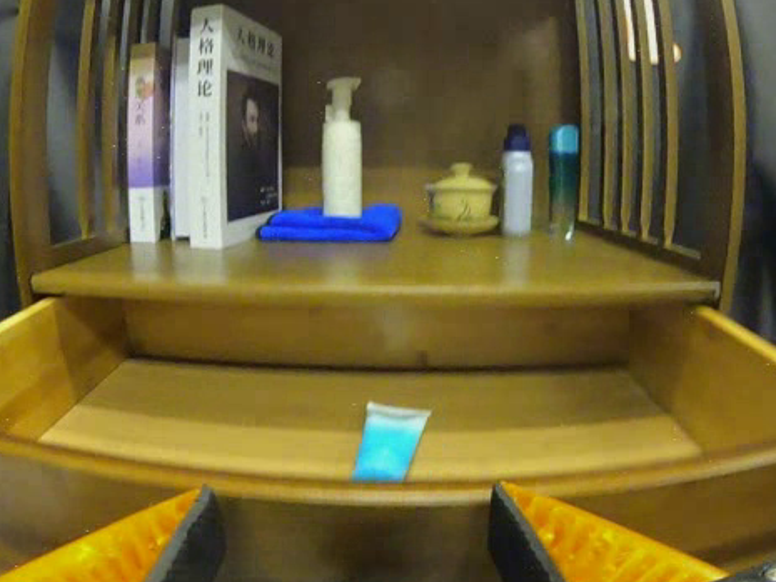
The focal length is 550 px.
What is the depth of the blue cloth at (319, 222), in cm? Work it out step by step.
Actual size ≈ 13.8 cm
Opposite edges: (267, 222), (399, 222)
Apparent size = 399 − 267 = 132 px
Distance from the camera = focal length × actual size / apparent size = 550 × 13.8 / 132 = 57.5 cm
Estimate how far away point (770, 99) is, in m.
0.886
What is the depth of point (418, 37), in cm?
65.6
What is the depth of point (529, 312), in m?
0.455
